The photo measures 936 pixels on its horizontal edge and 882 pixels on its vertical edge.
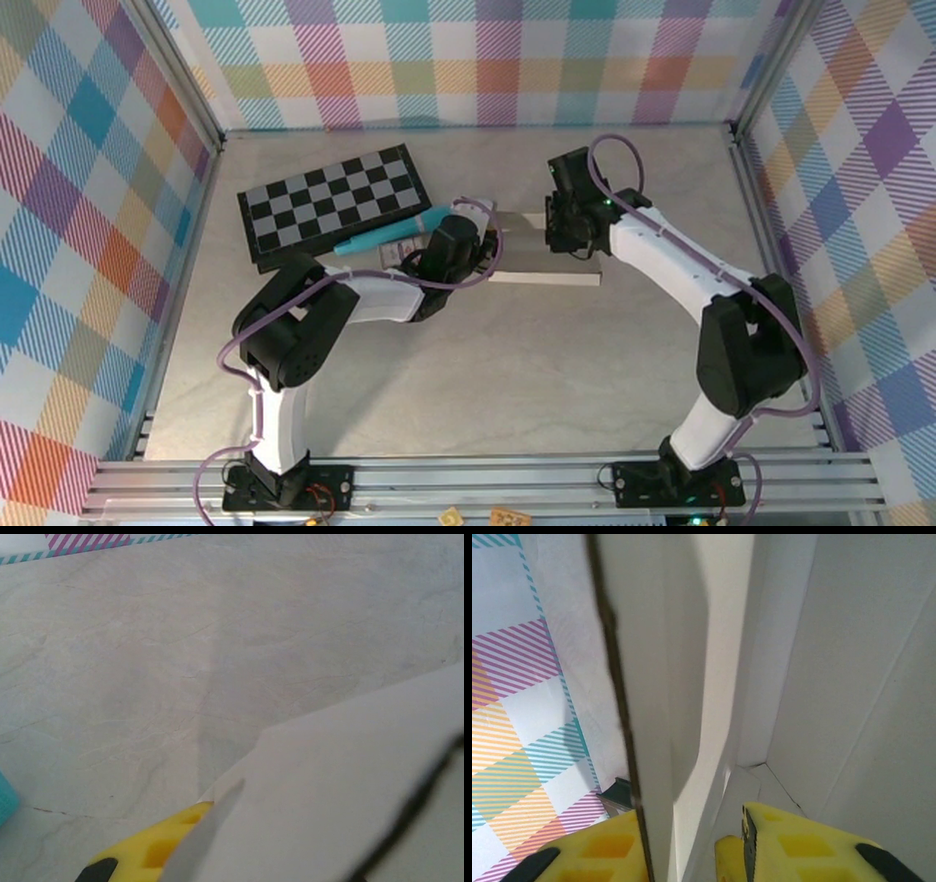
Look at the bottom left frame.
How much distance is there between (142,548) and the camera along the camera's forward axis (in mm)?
334

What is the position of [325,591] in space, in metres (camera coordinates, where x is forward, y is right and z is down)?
(0.321, 0.092, -0.115)

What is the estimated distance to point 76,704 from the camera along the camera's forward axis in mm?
207

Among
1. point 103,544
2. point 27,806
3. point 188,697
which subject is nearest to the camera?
point 27,806

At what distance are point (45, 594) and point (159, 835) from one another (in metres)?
0.28

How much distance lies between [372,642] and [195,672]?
0.15 m

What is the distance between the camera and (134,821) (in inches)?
6.61

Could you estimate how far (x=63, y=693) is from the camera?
0.692ft

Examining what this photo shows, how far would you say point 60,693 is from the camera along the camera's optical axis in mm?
211

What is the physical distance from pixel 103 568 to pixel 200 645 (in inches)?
5.58

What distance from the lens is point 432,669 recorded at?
26.8 centimetres

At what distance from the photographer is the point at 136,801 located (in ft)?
0.57

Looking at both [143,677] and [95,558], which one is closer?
[143,677]

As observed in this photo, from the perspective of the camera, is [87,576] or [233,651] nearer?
[233,651]

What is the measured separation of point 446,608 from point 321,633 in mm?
147

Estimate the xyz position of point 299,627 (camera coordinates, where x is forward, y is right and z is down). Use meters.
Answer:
(0.281, 0.058, -0.069)

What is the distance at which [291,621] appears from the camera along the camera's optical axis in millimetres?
286

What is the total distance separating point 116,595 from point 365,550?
0.29 metres

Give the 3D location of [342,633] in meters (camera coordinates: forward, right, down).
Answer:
(0.283, 0.095, -0.064)

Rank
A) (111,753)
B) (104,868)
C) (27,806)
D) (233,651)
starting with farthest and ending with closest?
1. (233,651)
2. (111,753)
3. (27,806)
4. (104,868)

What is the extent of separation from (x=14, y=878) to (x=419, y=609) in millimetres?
375

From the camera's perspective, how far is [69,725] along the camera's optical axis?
197mm
